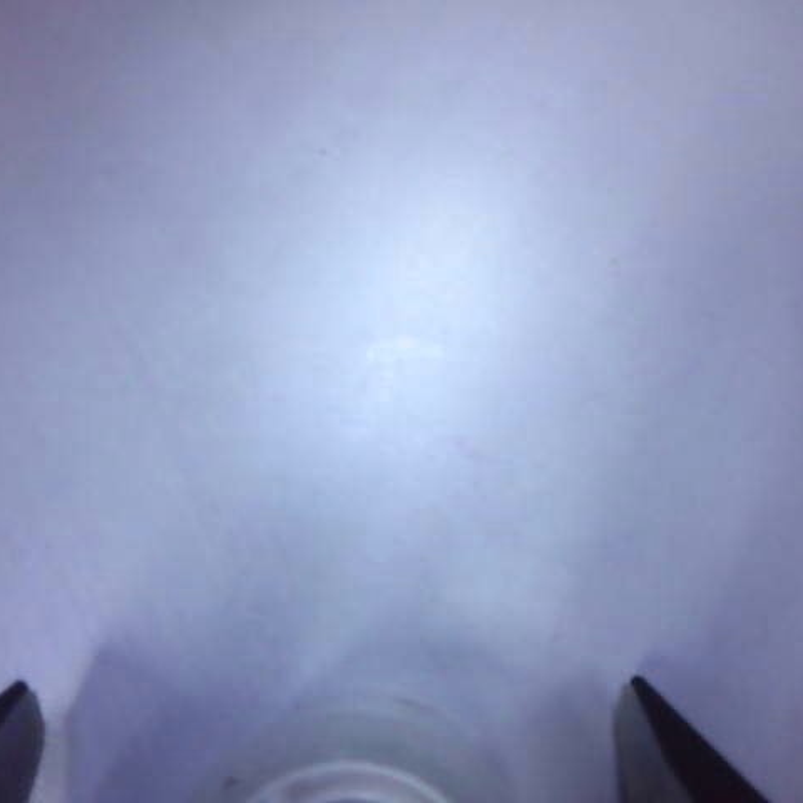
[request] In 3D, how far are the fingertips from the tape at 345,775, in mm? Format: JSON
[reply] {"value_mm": 18}
